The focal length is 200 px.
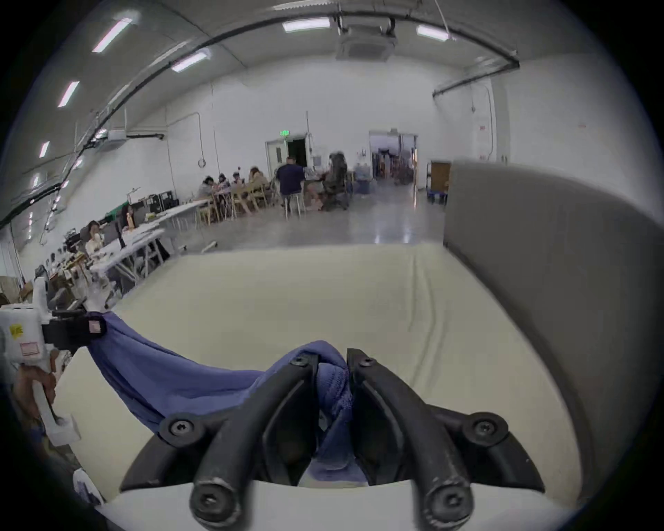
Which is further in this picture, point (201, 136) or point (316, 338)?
point (201, 136)

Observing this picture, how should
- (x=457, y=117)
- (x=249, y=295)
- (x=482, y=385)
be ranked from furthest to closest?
1. (x=457, y=117)
2. (x=249, y=295)
3. (x=482, y=385)

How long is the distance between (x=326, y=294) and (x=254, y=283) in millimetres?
349

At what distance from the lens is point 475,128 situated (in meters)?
4.803

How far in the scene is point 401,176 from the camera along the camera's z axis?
629.5cm

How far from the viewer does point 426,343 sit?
1.600ft

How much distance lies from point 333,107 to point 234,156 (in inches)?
149.16

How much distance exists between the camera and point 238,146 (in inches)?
219.47

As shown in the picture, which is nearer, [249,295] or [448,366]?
[448,366]

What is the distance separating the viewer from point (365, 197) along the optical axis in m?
5.316

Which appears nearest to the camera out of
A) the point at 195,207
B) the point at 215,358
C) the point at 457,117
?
the point at 215,358

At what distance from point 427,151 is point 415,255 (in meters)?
6.838

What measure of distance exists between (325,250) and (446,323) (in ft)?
2.447

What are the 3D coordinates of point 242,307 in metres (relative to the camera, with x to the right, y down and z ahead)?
(-0.343, 0.161, 0.697)

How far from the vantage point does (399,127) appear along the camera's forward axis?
17.528 ft

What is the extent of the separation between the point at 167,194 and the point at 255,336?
30.340 ft

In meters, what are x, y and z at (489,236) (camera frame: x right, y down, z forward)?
(0.634, -0.117, 0.621)

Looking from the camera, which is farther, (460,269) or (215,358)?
(460,269)

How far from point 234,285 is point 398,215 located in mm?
3377

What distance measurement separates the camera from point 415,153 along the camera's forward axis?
18.941ft

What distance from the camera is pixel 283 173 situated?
341.1cm

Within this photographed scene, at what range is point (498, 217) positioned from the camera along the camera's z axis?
0.554 metres

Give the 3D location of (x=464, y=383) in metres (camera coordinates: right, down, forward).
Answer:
(0.326, 0.290, 0.353)
